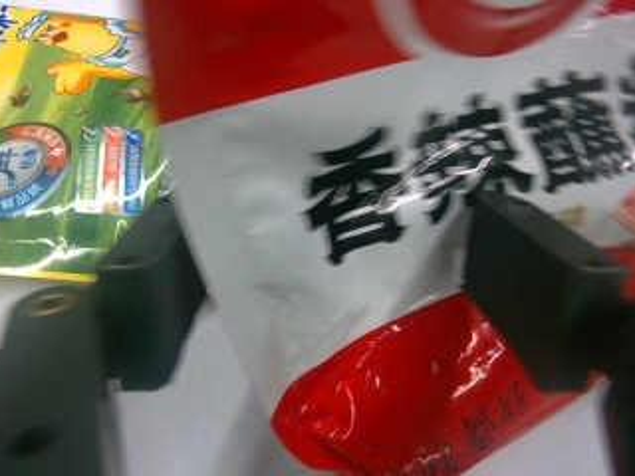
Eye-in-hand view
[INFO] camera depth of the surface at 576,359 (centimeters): 8
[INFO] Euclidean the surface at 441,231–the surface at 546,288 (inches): 1
